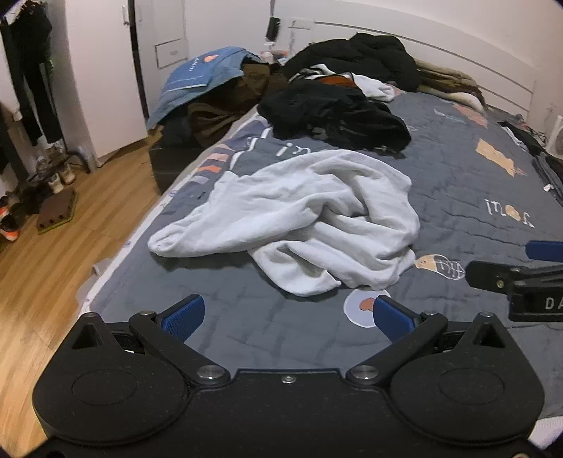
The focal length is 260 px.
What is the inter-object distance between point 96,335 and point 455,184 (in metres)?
0.754

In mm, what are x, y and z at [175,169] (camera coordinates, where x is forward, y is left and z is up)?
(1087, 511, 279)

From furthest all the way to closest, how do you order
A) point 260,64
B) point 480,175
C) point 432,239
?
point 260,64, point 480,175, point 432,239

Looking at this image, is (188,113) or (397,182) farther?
(188,113)

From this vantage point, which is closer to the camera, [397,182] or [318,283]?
[318,283]

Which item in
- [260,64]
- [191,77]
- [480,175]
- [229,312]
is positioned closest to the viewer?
[229,312]

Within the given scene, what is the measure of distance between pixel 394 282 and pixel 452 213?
27.6 centimetres

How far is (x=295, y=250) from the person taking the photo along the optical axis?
1.192 feet

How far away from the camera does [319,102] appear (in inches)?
25.69

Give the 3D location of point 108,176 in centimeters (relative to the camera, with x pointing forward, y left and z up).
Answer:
(138.7, 117.4, 35.6)

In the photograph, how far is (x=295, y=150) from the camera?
0.637 m

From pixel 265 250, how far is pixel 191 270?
0.399 ft

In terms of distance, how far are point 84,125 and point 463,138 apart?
2.101 meters

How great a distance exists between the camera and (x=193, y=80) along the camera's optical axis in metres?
0.860

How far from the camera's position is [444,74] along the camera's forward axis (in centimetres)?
115.3

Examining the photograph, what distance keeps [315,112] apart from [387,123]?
0.639ft

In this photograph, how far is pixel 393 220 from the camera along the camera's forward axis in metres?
0.395

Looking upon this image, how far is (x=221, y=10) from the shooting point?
152.7cm

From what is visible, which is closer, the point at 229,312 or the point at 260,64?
the point at 229,312

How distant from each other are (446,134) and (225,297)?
98.0 centimetres

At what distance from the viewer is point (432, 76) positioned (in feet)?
3.867

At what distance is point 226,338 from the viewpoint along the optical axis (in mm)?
319

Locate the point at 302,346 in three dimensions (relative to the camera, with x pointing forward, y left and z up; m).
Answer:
(0.316, -0.018, -0.149)
